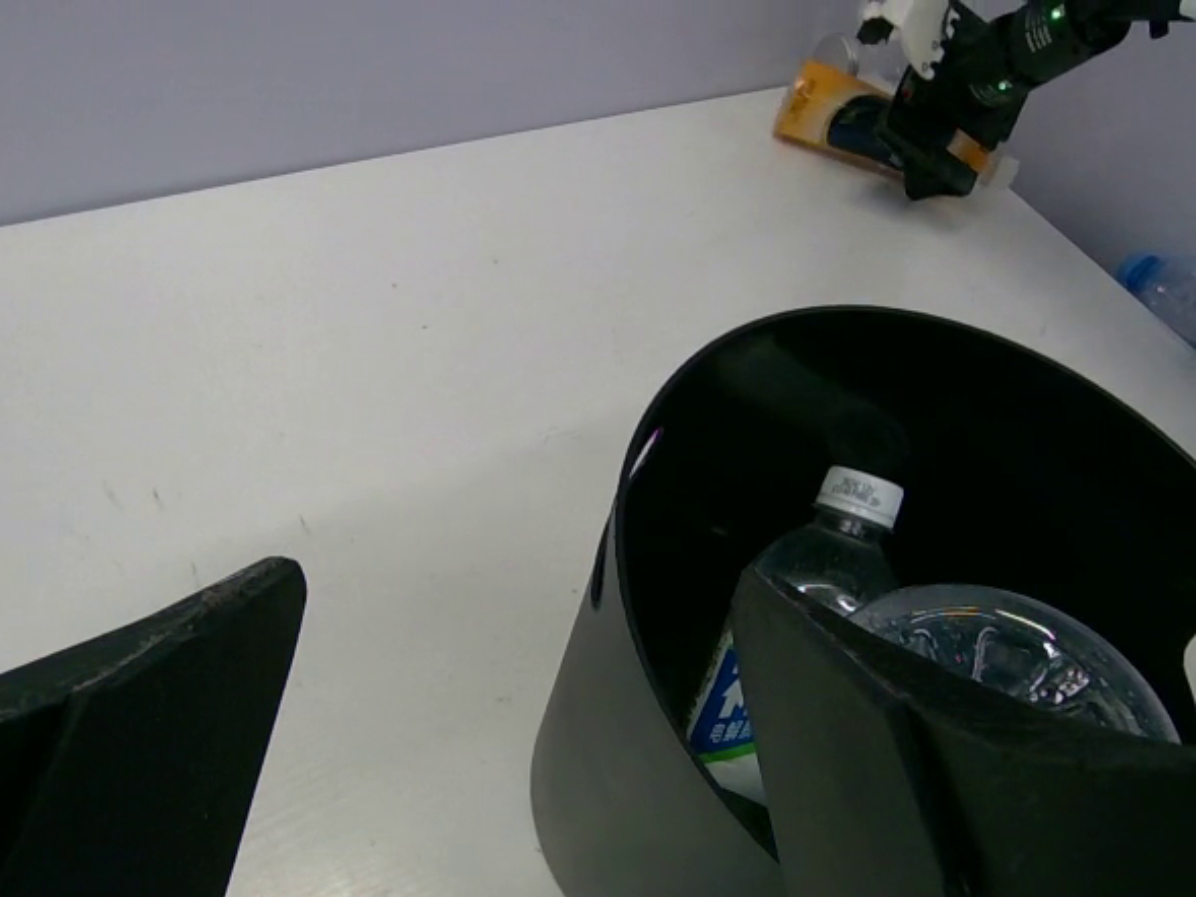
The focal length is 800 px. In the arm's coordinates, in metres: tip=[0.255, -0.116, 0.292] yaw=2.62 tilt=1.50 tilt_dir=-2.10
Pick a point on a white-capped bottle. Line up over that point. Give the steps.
White-capped bottle: at (855, 498)
Spot straight below the gripper: (451, 865)
Offset right in the image ≈ 0.137 m
Offset up in the image ≈ 0.102 m
Image right, in the arm's axes = (cos(yaw), sin(yaw)) = (cos(2.62), sin(2.62)) = (-0.867, 0.498)
Image up, in the arm's axes = (-sin(yaw), cos(yaw)) = (-0.498, -0.867)
Move = offset right * image right + offset up * image up = 0.137 * (-0.867, 0.498) + 0.102 * (-0.498, -0.867) = (-0.170, -0.020) m
New position = tip + move = (0.255, -0.116) + (-0.170, -0.020) = (0.085, -0.136) m
Distance to move = sqrt((-0.170)^2 + (-0.020)^2) = 0.171 m
Lined up before moving (within 0.02 m)? 0.171 >= 0.02, so no
